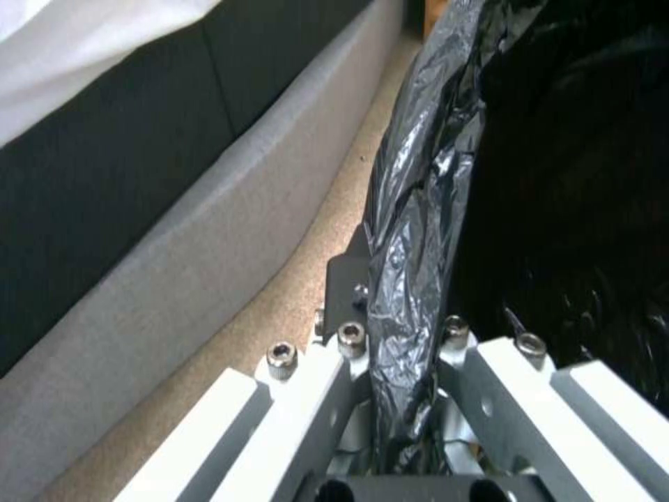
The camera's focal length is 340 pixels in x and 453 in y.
<question>is the camera less than 0.85 m away from the surface at (281, 168)
True or false?</question>
<answer>True.</answer>
<question>hey which is further back, the surface at (139, 363) or the surface at (88, 104)</question>
<answer>The surface at (139, 363).</answer>
<question>Can you estimate how far the surface at (81, 434) is from the surface at (88, 104)?</question>
<answer>0.310 m.</answer>
<question>quick q: the surface at (186, 353) under 0.7 m from the cam? True or false?</question>
<answer>True.</answer>
<question>Please report the distance between the lens and the surface at (270, 104).</question>
<answer>0.484 m.</answer>
<question>How far away does the surface at (81, 434) sit from the point where this was shot?</question>
<answer>0.413 m.</answer>
<question>How far away from the viewer does the surface at (274, 99) sit?</question>
<answer>0.488 m.</answer>
<question>Please compute the straight-line distance between the surface at (139, 363) and the surface at (274, 99).</question>
<answer>0.321 m.</answer>
